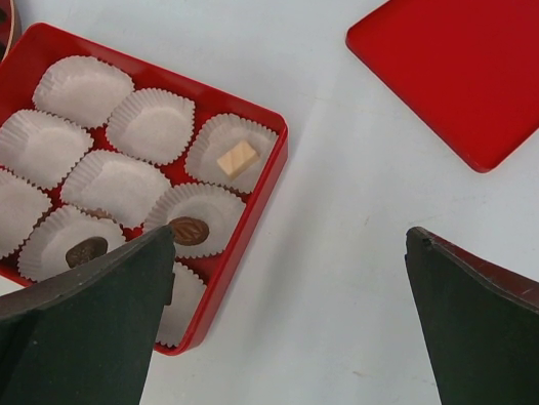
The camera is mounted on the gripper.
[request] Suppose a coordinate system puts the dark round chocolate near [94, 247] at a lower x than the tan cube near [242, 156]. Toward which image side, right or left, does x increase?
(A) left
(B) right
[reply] (B)
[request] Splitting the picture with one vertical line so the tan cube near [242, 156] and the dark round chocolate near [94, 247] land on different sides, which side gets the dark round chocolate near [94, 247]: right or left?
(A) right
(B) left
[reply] (B)
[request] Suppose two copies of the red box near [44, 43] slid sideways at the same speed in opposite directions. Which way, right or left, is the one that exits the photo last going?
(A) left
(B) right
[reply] (B)
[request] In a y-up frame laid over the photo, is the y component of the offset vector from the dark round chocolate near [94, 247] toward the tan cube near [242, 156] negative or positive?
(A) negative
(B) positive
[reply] (B)
